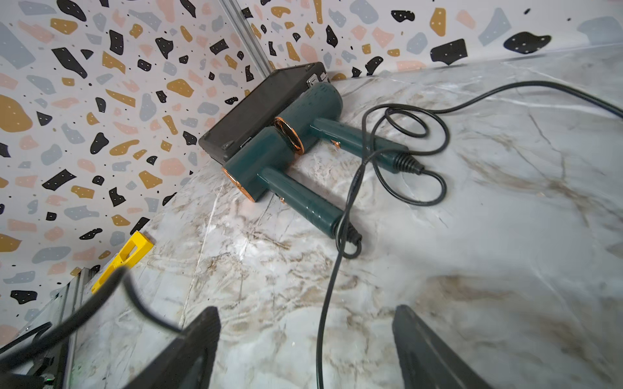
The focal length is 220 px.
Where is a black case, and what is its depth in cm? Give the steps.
Pixel: (251, 115)
Endpoints: (206, 151), (317, 62)
Span in the image = √((317 - 206)² + (151 - 62)²) = 142 px
True span ≈ 30.9 cm
Distance = focal length × true span / span in the image = 220 × 30.9 / 142 = 47.9 cm
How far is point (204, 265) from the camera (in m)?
0.338
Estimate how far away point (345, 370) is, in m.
0.177
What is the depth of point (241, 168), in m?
0.341
